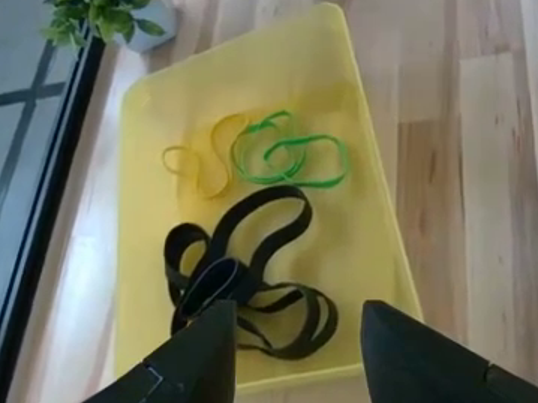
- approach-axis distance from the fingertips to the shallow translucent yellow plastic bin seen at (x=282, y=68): 32 cm
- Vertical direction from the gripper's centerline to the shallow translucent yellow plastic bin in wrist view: up
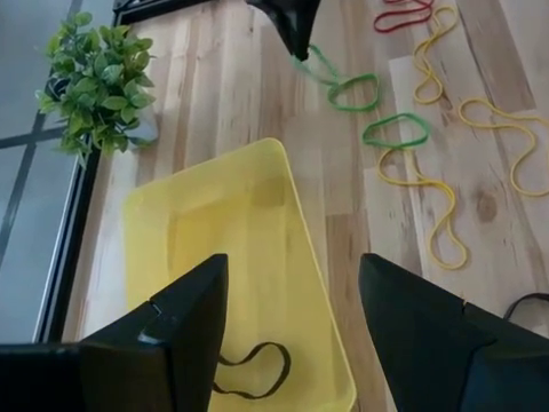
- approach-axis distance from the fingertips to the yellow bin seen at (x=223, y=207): 32 cm
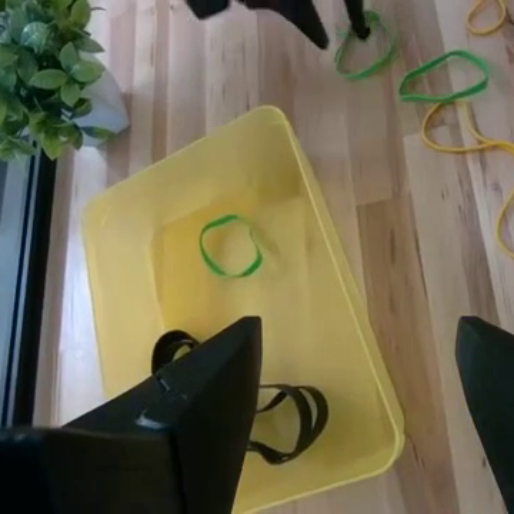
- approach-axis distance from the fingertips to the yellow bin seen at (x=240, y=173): 30 cm
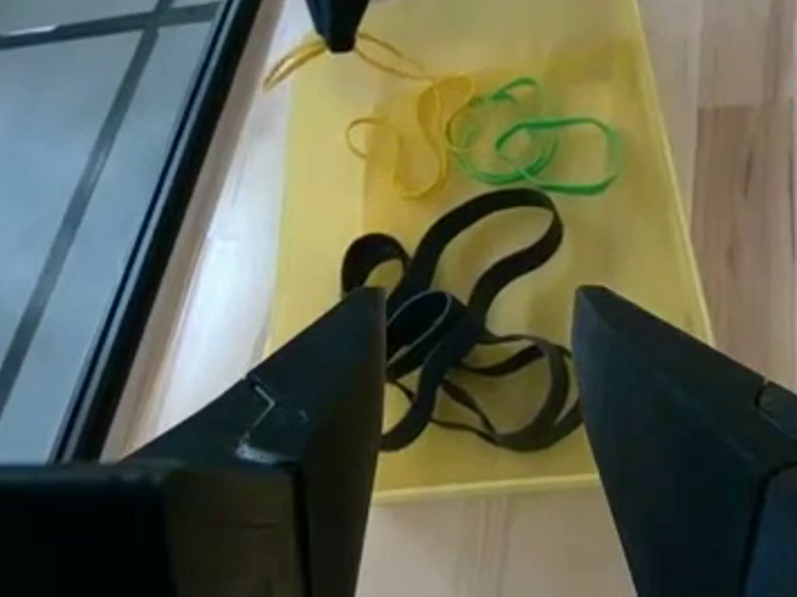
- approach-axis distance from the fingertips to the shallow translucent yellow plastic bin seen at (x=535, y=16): 32 cm
